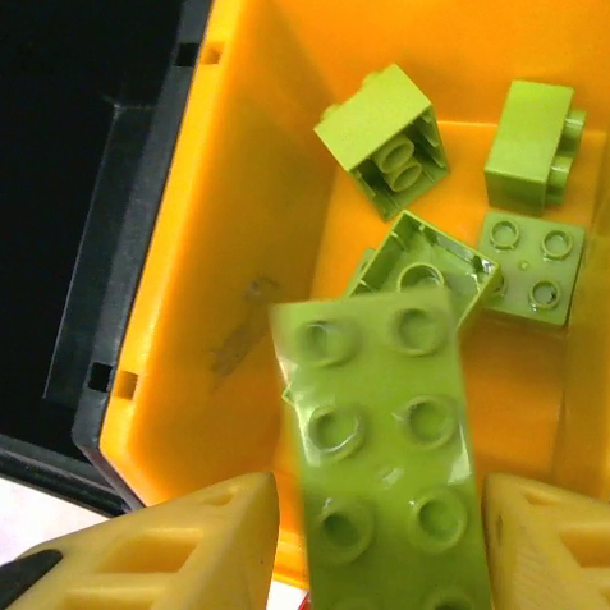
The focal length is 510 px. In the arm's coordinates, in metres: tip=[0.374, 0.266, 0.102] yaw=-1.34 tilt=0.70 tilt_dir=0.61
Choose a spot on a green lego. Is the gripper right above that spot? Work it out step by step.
Green lego: pixel (376, 420)
Spot straight below the gripper: (379, 498)
Gap right in the image ≈ 0.005 m
Gap up in the image ≈ 0.015 m
Image right, in the arm's axes = (cos(yaw), sin(yaw)) = (cos(-1.34), sin(-1.34)) = (0.229, -0.973)
Image up, in the arm's axes = (-sin(yaw), cos(yaw)) = (0.973, 0.229)
Move = gap right × image right + gap up × image up = 0.005 × (0.229, -0.973) + 0.015 × (0.973, 0.229) = (0.016, -0.001) m
Target = tip + move = (0.374, 0.266) + (0.016, -0.001) = (0.390, 0.265) m
Distance to move = √(0.016² + (-0.001)²) = 0.016 m
Lined up (within 0.02 m)? 0.016 < 0.02, so yes
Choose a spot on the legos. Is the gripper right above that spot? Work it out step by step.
Legos: pixel (383, 444)
Spot straight below the gripper: (379, 498)
Gap right in the image ≈ 0.006 m
Gap up in the image ≈ 0.011 m
Image right, in the arm's axes = (cos(yaw), sin(yaw)) = (cos(-1.34), sin(-1.34)) = (0.229, -0.973)
Image up, in the arm's axes = (-sin(yaw), cos(yaw)) = (0.973, 0.229)
Move = gap right × image right + gap up × image up = 0.006 × (0.229, -0.973) + 0.011 × (0.973, 0.229) = (0.012, -0.003) m
Target = tip + move = (0.374, 0.266) + (0.012, -0.003) = (0.386, 0.263) m
Distance to move = √(0.012² + (-0.003)²) = 0.012 m
Lined up (within 0.02 m)? 0.012 < 0.02, so yes
